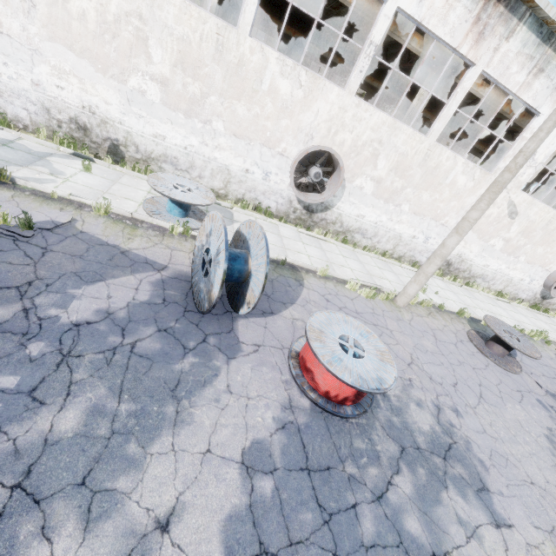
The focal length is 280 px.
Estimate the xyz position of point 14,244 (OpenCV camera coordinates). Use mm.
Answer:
(-5150, -653, 5430)

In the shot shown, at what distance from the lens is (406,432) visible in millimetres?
5660

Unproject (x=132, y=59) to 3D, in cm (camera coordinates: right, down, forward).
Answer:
(-458, -687, 874)

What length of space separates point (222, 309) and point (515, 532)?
265 inches

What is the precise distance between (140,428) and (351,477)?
10.9ft

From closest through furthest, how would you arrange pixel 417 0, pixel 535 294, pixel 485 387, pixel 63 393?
pixel 63 393 < pixel 485 387 < pixel 417 0 < pixel 535 294

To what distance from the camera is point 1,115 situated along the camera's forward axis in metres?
8.76

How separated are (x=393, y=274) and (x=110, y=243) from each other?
36.9ft

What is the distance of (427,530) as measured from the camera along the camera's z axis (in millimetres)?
4273

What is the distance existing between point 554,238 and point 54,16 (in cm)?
2385

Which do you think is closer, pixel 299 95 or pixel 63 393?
pixel 63 393

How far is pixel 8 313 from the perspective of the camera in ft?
14.2

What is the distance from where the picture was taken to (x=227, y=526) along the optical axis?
335 cm

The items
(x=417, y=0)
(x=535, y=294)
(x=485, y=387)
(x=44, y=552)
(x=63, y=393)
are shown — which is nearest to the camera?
(x=44, y=552)

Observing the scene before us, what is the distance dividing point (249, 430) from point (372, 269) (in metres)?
9.55

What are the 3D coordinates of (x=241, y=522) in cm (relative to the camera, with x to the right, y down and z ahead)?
(-46, 302, 343)

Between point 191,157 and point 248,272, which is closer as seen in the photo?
point 248,272

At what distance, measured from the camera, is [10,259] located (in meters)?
5.13

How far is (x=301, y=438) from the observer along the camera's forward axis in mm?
4633

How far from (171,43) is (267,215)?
6.46 m

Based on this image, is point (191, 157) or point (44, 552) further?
point (191, 157)

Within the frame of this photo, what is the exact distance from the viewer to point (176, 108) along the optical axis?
9.65m

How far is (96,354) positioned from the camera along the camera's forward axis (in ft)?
14.4
